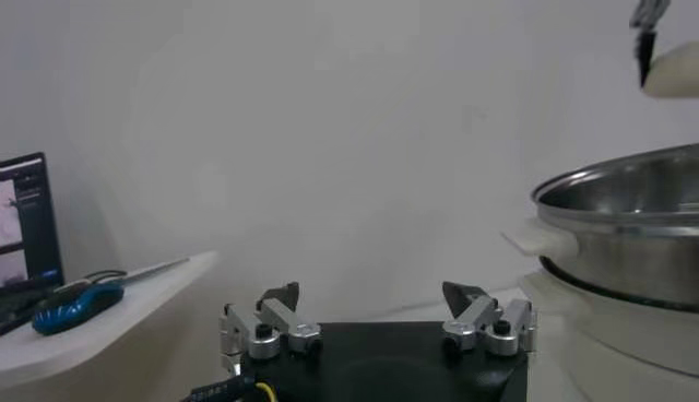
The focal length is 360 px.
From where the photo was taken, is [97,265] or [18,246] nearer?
[18,246]

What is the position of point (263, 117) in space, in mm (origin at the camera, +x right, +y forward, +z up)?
(-157, 658, 163)

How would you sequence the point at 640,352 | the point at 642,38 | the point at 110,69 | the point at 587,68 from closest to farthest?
the point at 640,352 → the point at 642,38 → the point at 587,68 → the point at 110,69

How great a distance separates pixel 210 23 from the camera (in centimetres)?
64.0

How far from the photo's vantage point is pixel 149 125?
26.46 inches

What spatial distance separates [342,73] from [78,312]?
51.5 centimetres

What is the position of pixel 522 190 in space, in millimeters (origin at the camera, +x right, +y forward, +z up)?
(313, 649, 29)

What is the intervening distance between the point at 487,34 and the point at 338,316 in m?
0.581

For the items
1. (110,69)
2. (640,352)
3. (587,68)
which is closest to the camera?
(640,352)

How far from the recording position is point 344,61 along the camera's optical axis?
636mm

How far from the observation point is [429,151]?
64.9cm

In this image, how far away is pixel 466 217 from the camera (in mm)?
663

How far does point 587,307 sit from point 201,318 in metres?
0.664

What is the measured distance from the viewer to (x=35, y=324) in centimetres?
37.5

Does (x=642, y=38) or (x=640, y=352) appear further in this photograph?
(x=642, y=38)

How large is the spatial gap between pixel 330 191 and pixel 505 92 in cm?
35.5

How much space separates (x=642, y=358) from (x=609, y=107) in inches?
19.32

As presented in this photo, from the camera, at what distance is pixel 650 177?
43.9 cm

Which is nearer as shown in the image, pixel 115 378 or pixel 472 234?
pixel 472 234

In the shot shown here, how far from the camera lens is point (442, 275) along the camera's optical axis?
26.89 inches

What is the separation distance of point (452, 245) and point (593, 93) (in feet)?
1.165

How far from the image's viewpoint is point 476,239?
0.668 metres

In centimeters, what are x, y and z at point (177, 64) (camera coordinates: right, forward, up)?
(-31.5, 65.4, 25.9)
